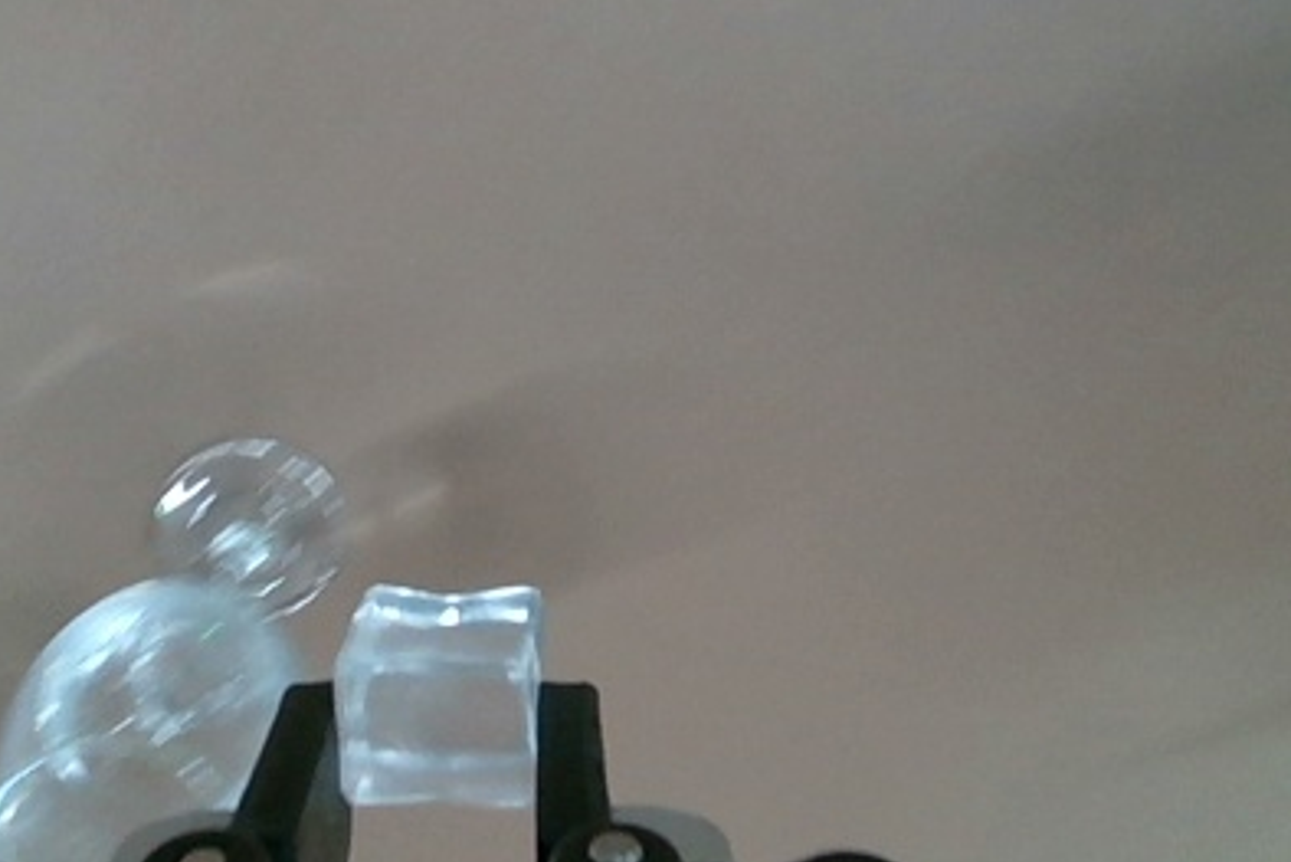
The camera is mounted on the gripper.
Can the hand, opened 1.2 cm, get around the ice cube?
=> No
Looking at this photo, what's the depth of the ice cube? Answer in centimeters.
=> 15.1 cm or so.
